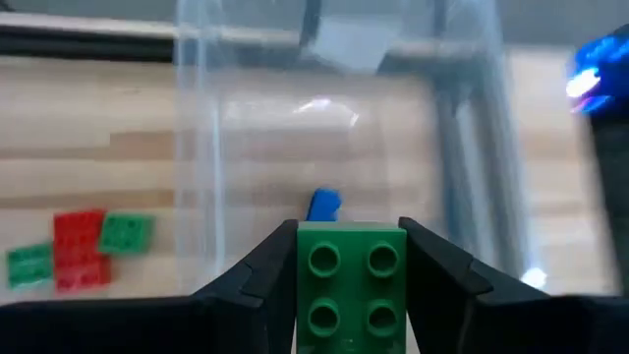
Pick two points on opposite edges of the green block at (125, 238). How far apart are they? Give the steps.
True size ≈ 3.1 cm
Edges: (125, 253), (127, 215)
Size in pixels = √((127 - 125)² + (253 - 215)²) = 38 px
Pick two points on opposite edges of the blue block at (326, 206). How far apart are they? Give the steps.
True size ≈ 2.5 cm
Edges: (310, 202), (337, 210)
Size in pixels = √((337 - 310)² + (210 - 202)²) = 28 px
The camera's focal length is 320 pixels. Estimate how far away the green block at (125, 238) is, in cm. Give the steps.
Distance = focal length × true size / size in pixels = 320 × 3.1 / 38 = 26.1 cm
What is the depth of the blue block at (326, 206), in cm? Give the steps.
Distance = focal length × true size / size in pixels = 320 × 2.5 / 28 = 28.6 cm
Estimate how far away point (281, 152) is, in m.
0.310
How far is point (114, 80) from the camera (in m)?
0.299
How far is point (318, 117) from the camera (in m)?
0.322
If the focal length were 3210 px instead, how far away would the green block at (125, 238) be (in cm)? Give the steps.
Distance = focal length × true size / size in pixels = 3210 × 3.1 / 38 = 261.9 cm
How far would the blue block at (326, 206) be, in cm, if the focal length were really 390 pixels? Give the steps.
Distance = focal length × true size / size in pixels = 390 × 2.5 / 28 = 34.8 cm
